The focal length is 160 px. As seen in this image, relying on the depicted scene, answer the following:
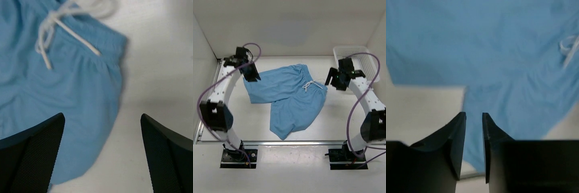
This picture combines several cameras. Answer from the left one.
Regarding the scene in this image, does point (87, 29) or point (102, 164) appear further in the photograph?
point (102, 164)

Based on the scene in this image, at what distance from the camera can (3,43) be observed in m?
0.335

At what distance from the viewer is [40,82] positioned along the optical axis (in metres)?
0.337

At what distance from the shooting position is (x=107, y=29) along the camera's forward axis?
262 mm

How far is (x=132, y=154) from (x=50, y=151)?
0.250m

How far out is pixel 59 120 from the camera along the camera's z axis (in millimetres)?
139

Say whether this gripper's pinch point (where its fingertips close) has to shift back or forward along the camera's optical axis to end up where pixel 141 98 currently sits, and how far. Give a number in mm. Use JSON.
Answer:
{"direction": "forward", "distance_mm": 132}

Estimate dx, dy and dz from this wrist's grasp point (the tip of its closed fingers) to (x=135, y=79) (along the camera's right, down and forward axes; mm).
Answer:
(63, -48, 125)

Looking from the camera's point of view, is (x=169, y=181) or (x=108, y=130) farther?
(x=108, y=130)

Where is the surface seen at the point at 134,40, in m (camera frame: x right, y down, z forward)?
(0.062, -0.091, 0.255)

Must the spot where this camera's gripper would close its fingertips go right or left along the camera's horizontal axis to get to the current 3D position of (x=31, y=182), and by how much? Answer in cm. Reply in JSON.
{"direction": "left", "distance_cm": 4.2}

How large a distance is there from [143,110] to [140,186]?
18.8 centimetres

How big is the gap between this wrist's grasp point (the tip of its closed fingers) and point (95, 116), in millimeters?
175

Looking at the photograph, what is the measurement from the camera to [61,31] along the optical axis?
0.289 meters

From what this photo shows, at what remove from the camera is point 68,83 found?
0.318 metres

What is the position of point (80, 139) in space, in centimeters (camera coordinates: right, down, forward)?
(-3.5, 9.6, 35.4)

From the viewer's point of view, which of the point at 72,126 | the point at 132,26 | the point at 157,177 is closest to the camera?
the point at 157,177

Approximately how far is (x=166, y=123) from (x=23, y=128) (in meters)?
0.324

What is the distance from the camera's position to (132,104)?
0.290 m

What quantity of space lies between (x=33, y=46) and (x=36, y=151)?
27.0cm

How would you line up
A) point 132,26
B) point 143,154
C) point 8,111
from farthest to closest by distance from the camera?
point 8,111 → point 143,154 → point 132,26

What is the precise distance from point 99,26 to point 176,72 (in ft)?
0.488

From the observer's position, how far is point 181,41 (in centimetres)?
23.3

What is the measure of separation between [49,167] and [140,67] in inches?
8.30

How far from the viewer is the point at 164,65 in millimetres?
252

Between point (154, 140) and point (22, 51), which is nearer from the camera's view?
point (154, 140)

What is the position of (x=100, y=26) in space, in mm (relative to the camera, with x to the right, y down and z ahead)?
(7, -117, 265)
